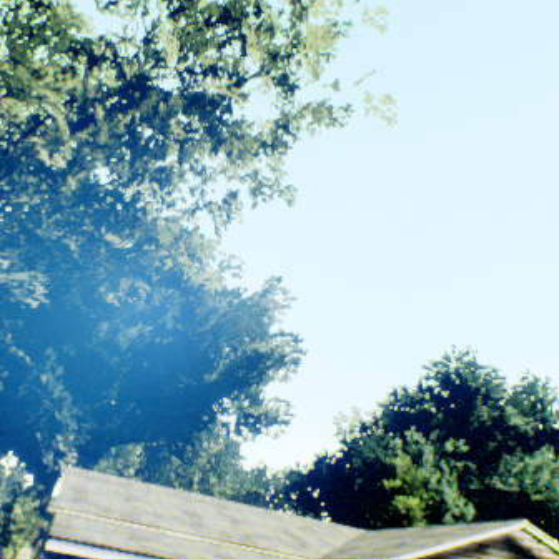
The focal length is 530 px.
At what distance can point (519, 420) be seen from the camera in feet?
175

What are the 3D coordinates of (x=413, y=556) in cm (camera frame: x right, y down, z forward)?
(420, 893, 1737)

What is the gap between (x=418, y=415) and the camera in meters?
60.1

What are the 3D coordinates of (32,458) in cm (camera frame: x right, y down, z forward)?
(-2636, 1908, 5292)

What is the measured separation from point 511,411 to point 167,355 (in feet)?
111

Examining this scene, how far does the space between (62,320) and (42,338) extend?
89.8 inches

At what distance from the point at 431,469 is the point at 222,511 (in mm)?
31834

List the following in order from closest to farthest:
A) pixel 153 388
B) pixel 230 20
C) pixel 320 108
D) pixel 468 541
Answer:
pixel 320 108 < pixel 230 20 < pixel 468 541 < pixel 153 388

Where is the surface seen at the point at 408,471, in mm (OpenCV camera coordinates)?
(10678, 16458, 46305)

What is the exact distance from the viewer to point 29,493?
135 feet

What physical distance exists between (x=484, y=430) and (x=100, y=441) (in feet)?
134

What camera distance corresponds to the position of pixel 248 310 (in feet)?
167

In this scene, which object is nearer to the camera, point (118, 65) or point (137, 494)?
point (118, 65)

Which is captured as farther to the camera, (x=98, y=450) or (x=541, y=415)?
(x=541, y=415)

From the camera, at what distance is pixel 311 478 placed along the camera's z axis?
59.4 meters

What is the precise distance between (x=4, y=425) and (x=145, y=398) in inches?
534

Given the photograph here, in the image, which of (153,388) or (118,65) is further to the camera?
(153,388)

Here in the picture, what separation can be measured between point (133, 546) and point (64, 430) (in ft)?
97.6

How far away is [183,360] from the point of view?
57.6m

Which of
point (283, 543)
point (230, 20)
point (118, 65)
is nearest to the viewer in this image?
point (118, 65)

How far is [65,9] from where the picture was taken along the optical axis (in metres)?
14.0

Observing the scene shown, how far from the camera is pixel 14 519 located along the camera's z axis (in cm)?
4021

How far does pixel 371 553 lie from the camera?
1868cm
